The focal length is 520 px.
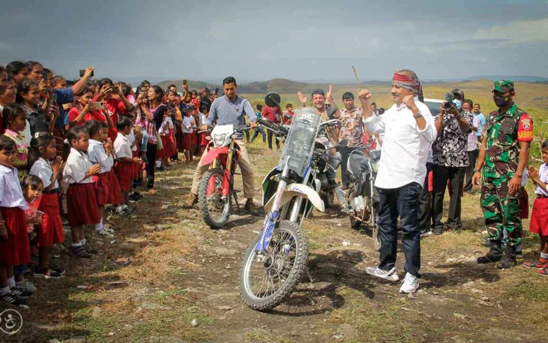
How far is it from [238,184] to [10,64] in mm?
5674

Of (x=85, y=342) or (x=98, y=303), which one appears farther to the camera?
(x=98, y=303)

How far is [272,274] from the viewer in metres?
5.04

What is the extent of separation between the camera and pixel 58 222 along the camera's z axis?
5.47 m

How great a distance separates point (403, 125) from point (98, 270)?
12.0 feet

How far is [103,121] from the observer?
7.70m

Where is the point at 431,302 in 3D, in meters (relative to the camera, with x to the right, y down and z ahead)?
(1.61, 1.34, 5.30)

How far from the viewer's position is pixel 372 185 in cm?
726

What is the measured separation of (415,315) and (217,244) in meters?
3.01

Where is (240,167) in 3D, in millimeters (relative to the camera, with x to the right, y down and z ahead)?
(-543, -58, 8461)

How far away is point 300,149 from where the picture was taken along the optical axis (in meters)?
5.34

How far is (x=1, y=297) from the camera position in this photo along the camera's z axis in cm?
461

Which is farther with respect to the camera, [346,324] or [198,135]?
[198,135]

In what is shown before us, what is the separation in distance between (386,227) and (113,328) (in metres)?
3.02

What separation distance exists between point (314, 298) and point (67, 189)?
10.3 feet

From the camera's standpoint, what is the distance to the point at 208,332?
4.36m

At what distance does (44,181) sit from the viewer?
17.4 feet

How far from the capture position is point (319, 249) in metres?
7.02

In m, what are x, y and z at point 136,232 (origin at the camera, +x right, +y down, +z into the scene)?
(-1.92, 0.85, 7.22)

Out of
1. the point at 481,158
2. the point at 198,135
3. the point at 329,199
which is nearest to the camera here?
the point at 481,158

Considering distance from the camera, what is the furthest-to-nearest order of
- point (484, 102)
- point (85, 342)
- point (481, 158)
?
point (484, 102) → point (481, 158) → point (85, 342)

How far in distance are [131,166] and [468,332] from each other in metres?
5.60

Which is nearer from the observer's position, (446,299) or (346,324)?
(346,324)
